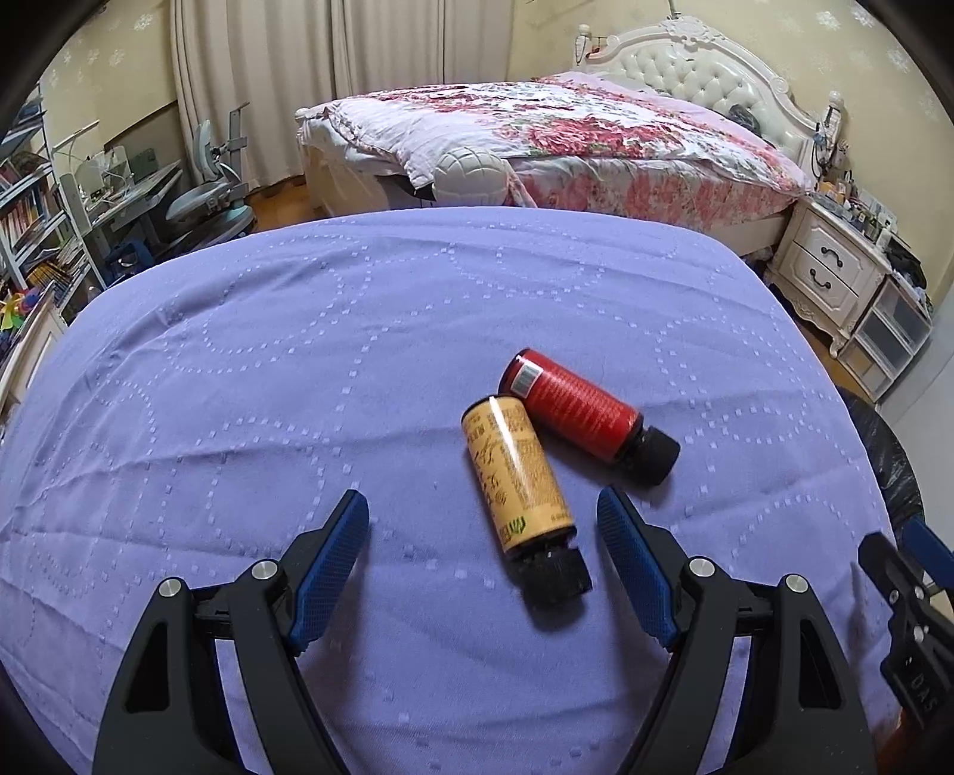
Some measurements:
* **red bottle (x, y):** 570,405
* **purple cloth visible:** Yes
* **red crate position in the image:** No red crate in this image
